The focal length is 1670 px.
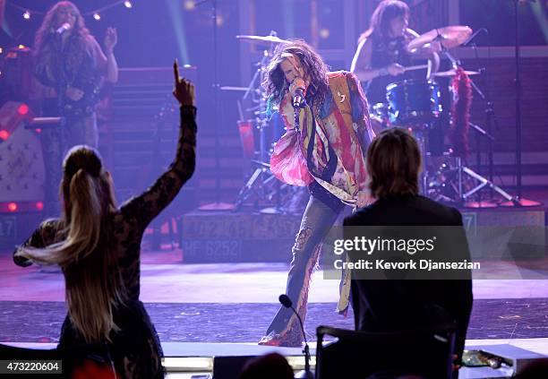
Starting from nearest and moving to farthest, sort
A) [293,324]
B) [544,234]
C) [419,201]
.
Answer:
[419,201] < [293,324] < [544,234]

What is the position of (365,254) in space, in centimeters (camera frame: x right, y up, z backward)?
(36, -26, -660)

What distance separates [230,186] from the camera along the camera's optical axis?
2633 cm

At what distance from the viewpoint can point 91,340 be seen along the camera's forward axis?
635 cm

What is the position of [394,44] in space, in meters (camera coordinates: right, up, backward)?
(1.57, 1.89, -21.77)

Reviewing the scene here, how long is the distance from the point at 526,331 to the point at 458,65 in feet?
31.0

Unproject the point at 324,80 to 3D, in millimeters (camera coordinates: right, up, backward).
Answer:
(329, 710, -10867)

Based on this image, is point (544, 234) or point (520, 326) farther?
point (544, 234)

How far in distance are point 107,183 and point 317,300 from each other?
8.72 meters

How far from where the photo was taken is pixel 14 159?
75.6ft

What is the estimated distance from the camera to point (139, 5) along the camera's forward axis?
27.7 metres

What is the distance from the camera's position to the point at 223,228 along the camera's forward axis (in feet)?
67.4

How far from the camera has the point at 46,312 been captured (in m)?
14.1

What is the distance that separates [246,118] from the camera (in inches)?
1011

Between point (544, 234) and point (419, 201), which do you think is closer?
point (419, 201)

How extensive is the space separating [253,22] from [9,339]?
16573 mm

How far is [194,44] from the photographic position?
2823 cm

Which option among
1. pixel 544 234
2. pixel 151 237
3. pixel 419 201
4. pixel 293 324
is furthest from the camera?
pixel 151 237

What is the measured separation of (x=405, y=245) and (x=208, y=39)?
2189 centimetres

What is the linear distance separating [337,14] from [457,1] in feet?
9.06

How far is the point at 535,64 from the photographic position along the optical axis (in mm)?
26719

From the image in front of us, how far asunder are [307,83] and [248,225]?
32.3 ft
